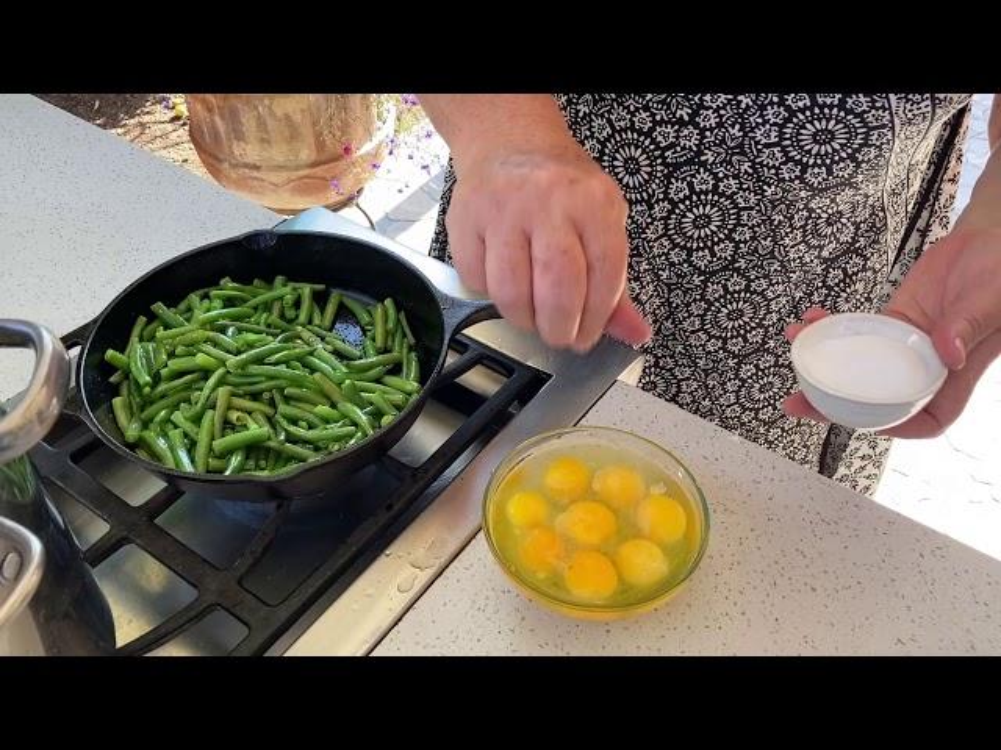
the gas stove at x=332, y=533 to the pile of green beans at x=258, y=377 dist: 0.13 metres
real length of the pile of green beans at x=258, y=377: 0.21 metres
larger camera distance the pile of green beans at x=258, y=377 or the black and white patterned dress at x=765, y=239: the black and white patterned dress
the gas stove at x=332, y=533 depth from viewpoint: 0.93 metres
